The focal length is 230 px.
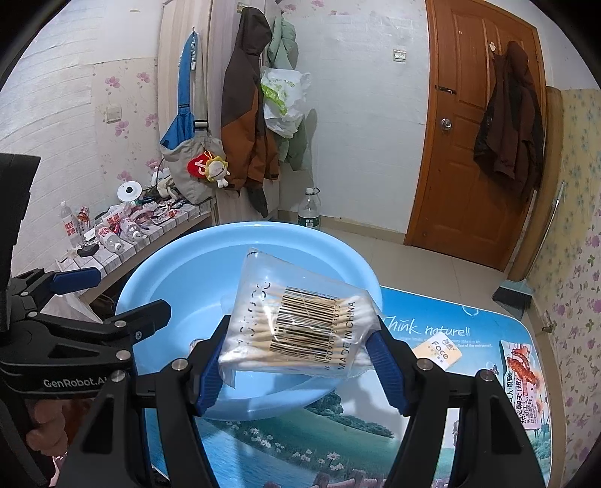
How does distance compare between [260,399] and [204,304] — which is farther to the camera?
[204,304]

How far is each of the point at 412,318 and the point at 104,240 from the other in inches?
37.54

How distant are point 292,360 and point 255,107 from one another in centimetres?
100.4

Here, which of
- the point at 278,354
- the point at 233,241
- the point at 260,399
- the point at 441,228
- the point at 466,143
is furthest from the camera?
the point at 441,228

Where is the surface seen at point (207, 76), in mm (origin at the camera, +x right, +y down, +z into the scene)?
(-412, -797, 713)

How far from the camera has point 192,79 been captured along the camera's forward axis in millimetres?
701

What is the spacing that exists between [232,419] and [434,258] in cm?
163.0

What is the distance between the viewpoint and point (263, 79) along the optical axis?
805 millimetres

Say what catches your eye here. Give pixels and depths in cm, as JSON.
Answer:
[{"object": "round light-blue plastic basin", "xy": [180, 270], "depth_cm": 25.8}]

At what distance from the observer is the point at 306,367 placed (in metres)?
0.089

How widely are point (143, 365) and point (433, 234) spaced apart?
166.5cm

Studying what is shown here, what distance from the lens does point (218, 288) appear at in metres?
0.298

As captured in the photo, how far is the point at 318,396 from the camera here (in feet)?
0.381

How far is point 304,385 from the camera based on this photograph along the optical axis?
0.398 ft

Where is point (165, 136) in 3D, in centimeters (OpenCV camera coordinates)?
(-62.0, -55.2, 81.0)

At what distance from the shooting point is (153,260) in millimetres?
227

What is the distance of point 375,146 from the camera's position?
4.225 feet

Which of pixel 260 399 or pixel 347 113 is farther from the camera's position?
pixel 347 113
